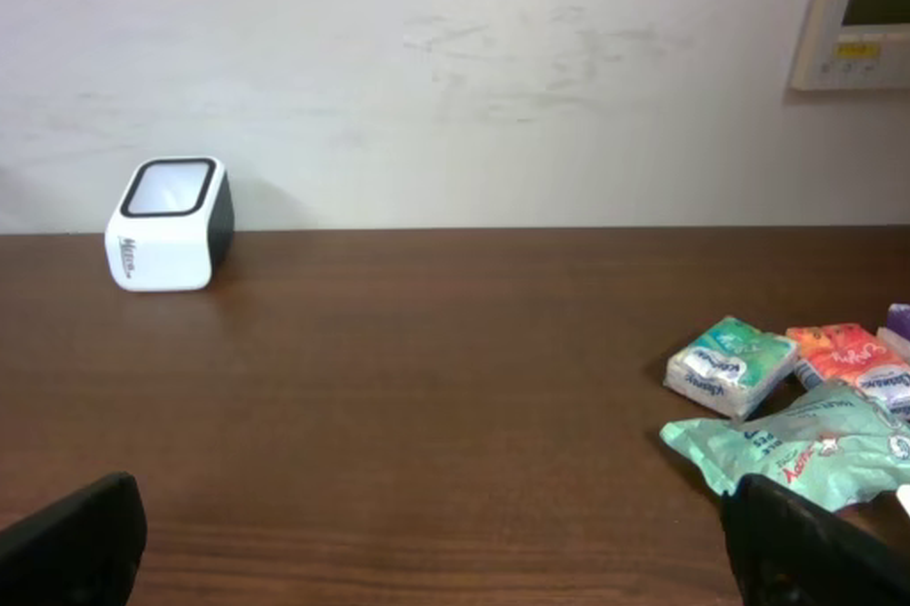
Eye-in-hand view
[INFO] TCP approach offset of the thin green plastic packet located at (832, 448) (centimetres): 16
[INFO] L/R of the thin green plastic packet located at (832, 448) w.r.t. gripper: right
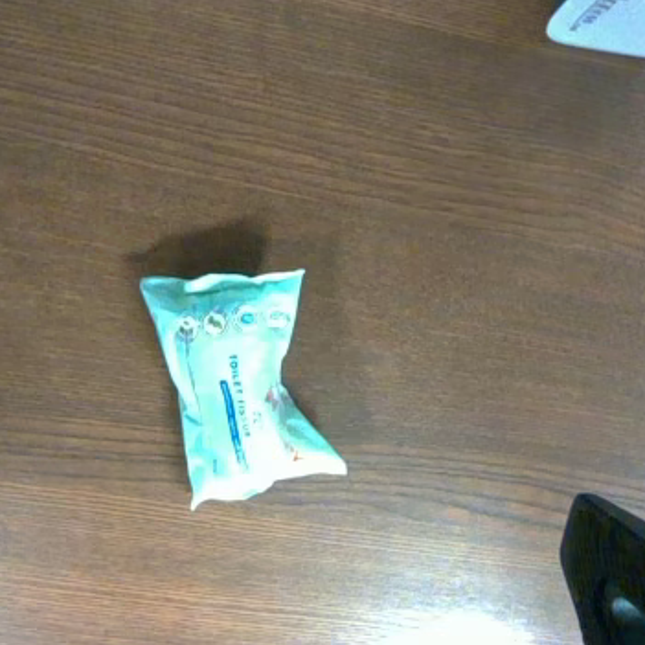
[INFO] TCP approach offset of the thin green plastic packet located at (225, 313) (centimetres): 19
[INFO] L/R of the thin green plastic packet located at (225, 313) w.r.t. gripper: left
